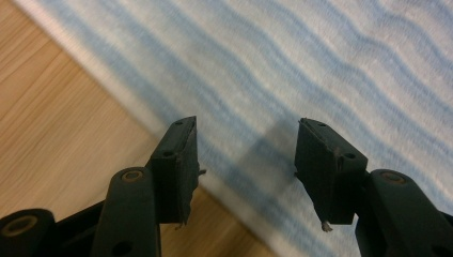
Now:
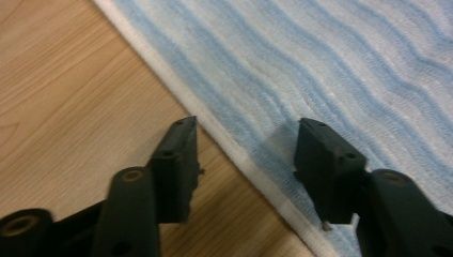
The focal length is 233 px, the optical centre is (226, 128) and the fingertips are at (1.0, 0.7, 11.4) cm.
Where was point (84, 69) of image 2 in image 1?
[21, 77]
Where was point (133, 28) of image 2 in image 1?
[64, 30]
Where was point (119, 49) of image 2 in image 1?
[54, 54]
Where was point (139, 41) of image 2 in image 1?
[72, 43]
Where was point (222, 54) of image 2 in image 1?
[160, 50]
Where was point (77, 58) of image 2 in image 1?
[12, 66]
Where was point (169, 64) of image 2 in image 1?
[106, 66]
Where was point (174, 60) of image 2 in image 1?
[111, 61]
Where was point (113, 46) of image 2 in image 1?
[47, 51]
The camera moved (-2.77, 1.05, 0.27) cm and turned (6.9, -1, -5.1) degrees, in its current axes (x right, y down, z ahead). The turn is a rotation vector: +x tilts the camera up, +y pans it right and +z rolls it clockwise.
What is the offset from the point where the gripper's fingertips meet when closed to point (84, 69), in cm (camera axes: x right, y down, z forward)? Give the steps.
In image 1: (21, 77)
Lens distortion: small
With the camera's turn undone = (21, 77) rotated by (-6.9, 1, 5.1) degrees = (37, 89)
Disparity in x = 37 − 84 = -47 px
Pixels from centre = 37 − 226 = -189 px
Depth = (focal length × move right − pixels from centre × move ahead) / disparity = (233 × (-2.77) − (-189) × 0.27) / (-47) = (-645.41 − (-51.03)) / (-47) = -594.38 / (-47) = 12.6 cm
Right of the camera ≈ -7.8 cm
Down from the camera ≈ -3.3 cm
Offset = (right, down, depth) − fingertips = (-7.8, -3.3, 12.6) − (1.0, 0.7, 11.4) = (-8.8, -4.0, 1.2) cm
Between the fingers? no
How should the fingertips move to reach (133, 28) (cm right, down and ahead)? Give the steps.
In image 1: (64, 30)
Lens distortion: small
With the camera's turn undone = (64, 30) rotated by (-6.9, 1, 5.1) degrees = (85, 50)
Disparity in x = 85 − 133 = -48 px
Pixels from centre = 85 − 226 = -141 px
Depth = (focal length × move right − pixels from centre × move ahead) / disparity = (233 × (-2.77) − (-141) × 0.27) / (-48) = (-645.41 − (-38.07)) / (-48) = -607.34 / (-48) = 12.7 cm
Right of the camera = (x − centre x) × depth / focal length = (133 − 226) × 12.7 / 233 = -5.1 cm
Down from the camera = (y − centre y) × depth / focal length = (28 − 128) × 12.7 / 233 = -5.5 cm
Offset = (right, down, depth) − fingertips = (-5.1, -5.5, 12.7) − (1.0, 0.7, 11.4) = (-6.1, -6.2, 1.3) cm
Between the fingers? no
